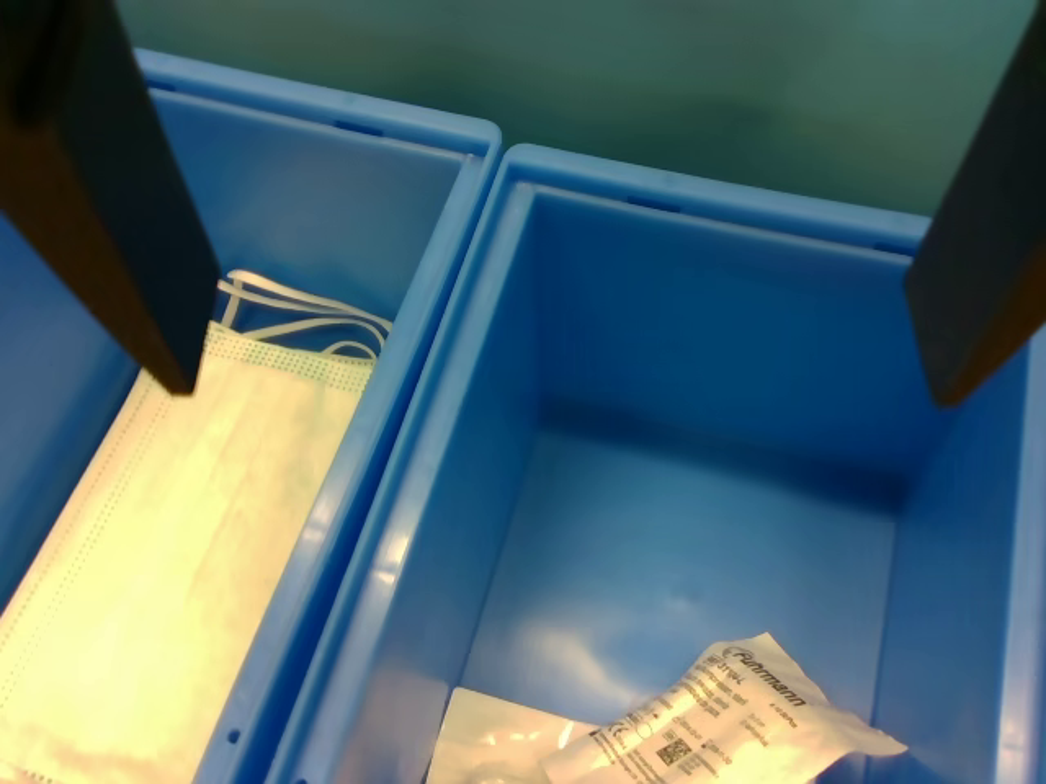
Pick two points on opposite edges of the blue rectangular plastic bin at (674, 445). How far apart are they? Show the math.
Physical size: about 16.6 cm
Edges: (657, 172), (657, 691)
Apparent size = 691 - 172 = 519 px
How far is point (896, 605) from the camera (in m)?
0.328
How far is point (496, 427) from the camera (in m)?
0.304
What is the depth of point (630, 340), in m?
0.337
